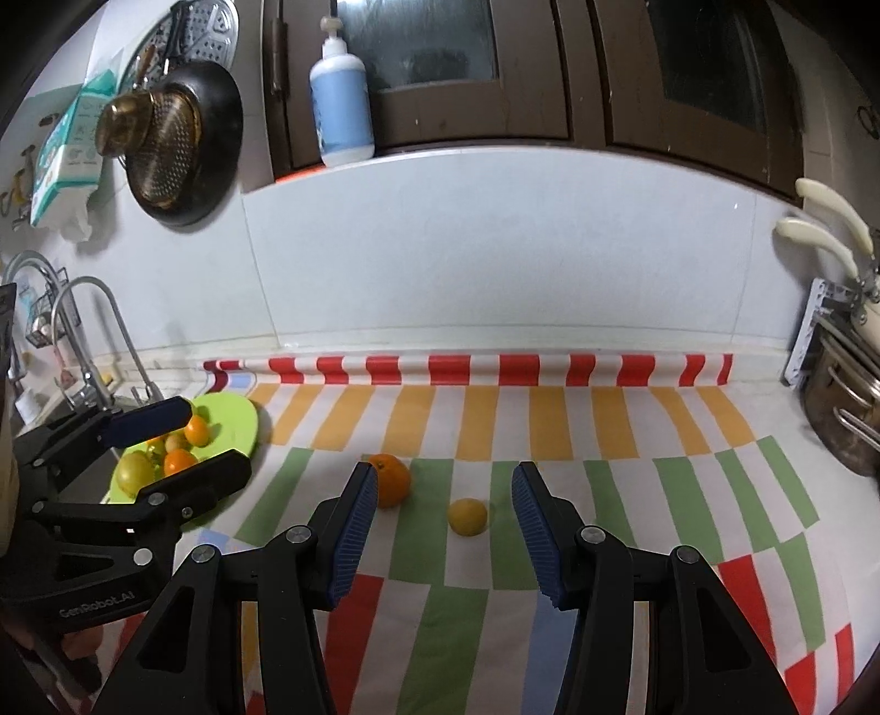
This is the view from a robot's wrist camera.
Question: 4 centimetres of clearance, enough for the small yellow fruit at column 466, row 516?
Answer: yes

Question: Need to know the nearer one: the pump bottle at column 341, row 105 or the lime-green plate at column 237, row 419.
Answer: the pump bottle

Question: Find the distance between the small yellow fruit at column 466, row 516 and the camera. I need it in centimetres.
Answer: 21.7 centimetres

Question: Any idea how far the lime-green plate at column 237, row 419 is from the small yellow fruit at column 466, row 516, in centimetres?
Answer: 28.3 centimetres

